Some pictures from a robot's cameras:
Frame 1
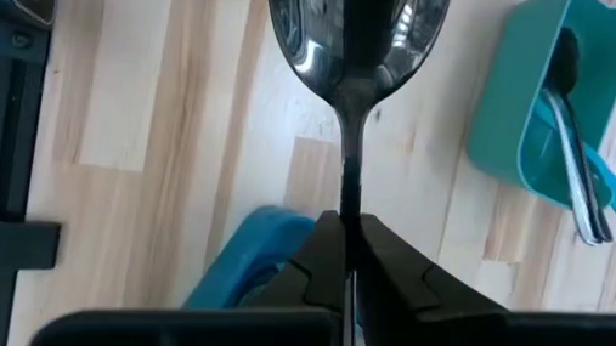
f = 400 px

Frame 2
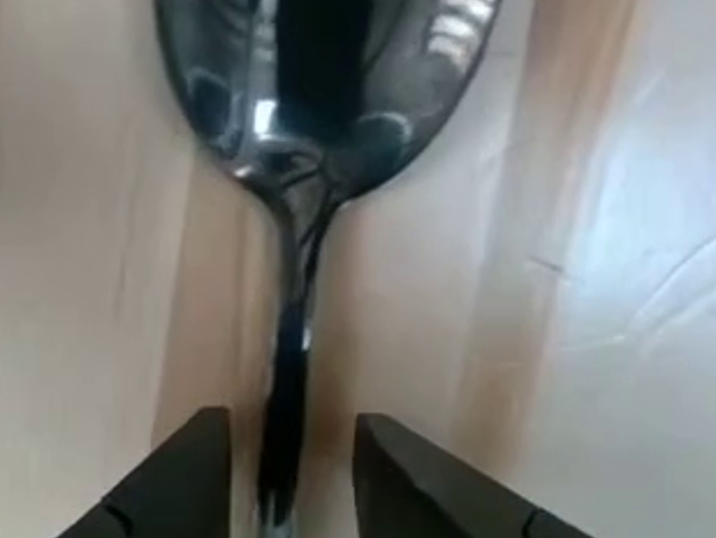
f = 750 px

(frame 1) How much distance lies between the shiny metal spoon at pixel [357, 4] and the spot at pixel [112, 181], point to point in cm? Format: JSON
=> {"estimate_cm": 18.5}
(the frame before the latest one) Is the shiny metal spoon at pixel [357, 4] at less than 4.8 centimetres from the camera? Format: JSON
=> {"estimate": false}
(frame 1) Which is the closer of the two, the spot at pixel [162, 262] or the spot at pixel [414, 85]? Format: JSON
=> {"estimate": "spot at pixel [162, 262]"}
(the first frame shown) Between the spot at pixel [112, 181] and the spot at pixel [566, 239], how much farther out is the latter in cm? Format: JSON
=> {"estimate_cm": 12.8}
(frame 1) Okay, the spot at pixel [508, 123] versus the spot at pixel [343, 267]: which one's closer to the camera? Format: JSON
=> {"estimate": "spot at pixel [343, 267]"}
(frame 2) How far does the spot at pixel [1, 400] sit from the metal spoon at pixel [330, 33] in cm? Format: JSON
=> {"estimate_cm": 6.7}
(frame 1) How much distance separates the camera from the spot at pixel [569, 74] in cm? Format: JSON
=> {"estimate_cm": 30.7}
